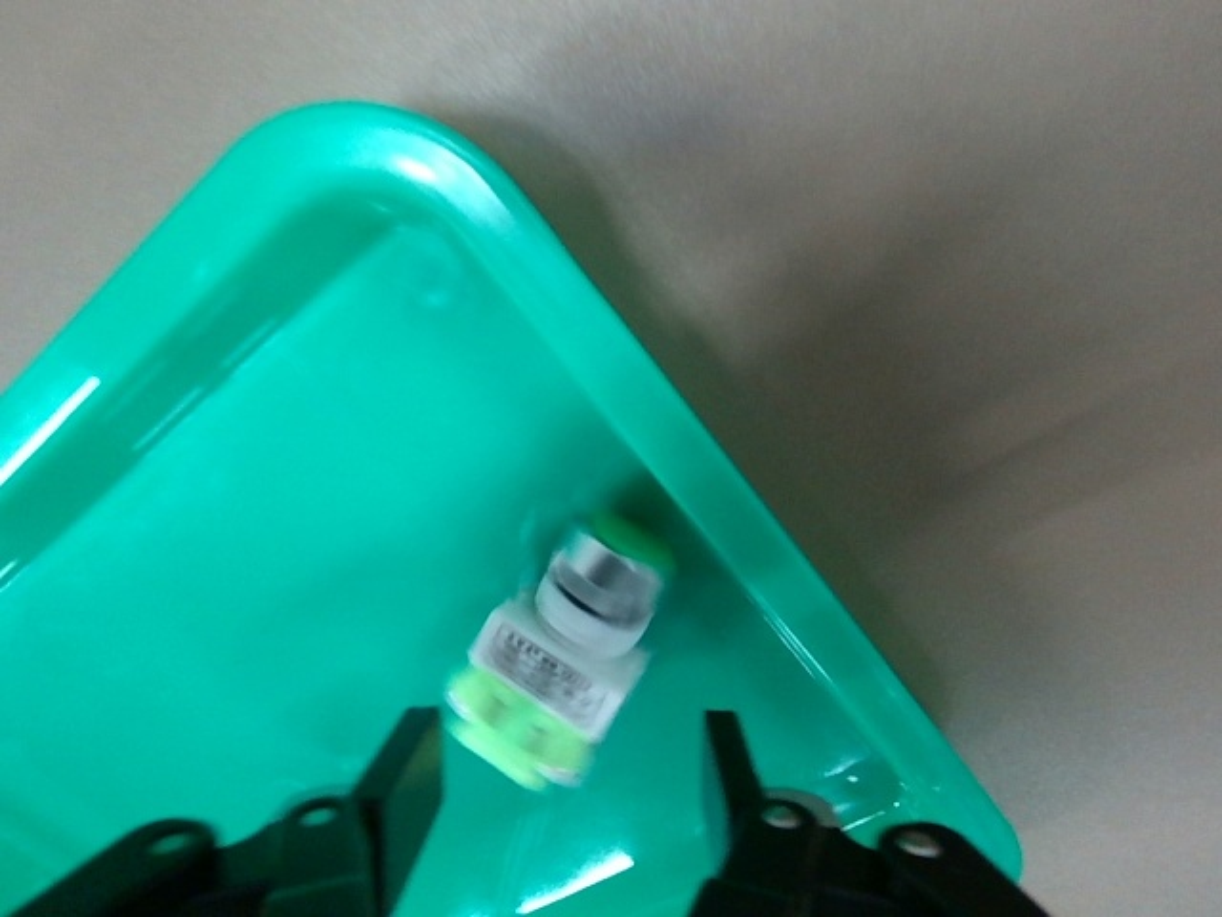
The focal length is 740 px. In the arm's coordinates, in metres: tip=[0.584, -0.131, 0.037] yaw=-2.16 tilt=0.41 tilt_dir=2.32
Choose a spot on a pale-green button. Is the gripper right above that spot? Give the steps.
Pale-green button: pixel (564, 660)
Where the gripper would land: (582, 684)
Error right in the picture ≈ -0.005 m
Error up in the picture ≈ 0.006 m
Picture right, in the arm's axes = (cos(yaw), sin(yaw)) = (cos(-2.16), sin(-2.16)) = (-0.556, -0.831)
Picture up, in the arm's axes = (-sin(yaw), cos(yaw)) = (0.831, -0.556)
Move = error right × picture right + error up × picture up = -0.005 × (-0.556, -0.831) + 0.006 × (0.831, -0.556) = (0.008, 0.001) m
Goal = tip + move = (0.584, -0.131) + (0.008, 0.001) = (0.592, -0.130) m
Distance to move = √(0.008² + 0.001²) = 0.008 m
Lined up (within 0.02 m)? 0.008 < 0.02, so yes
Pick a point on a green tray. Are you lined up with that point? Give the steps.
Green tray: pixel (231, 480)
Where the gripper would land: (582, 684)
Error right in the picture ≈ -0.094 m
Error up in the picture ≈ 0.041 m
Picture right, in the arm's axes = (cos(yaw), sin(yaw)) = (cos(-2.16), sin(-2.16)) = (-0.556, -0.831)
Picture up, in the arm's axes = (-sin(yaw), cos(yaw)) = (0.831, -0.556)
Move = error right × picture right + error up × picture up = -0.094 × (-0.556, -0.831) + 0.041 × (0.831, -0.556) = (0.086, 0.055) m
Goal = tip + move = (0.584, -0.131) + (0.086, 0.055) = (0.670, -0.076) m
Distance to move = √(0.086² + 0.055²) = 0.102 m
Lined up (within 0.02 m)? 0.102 ≥ 0.02, so no
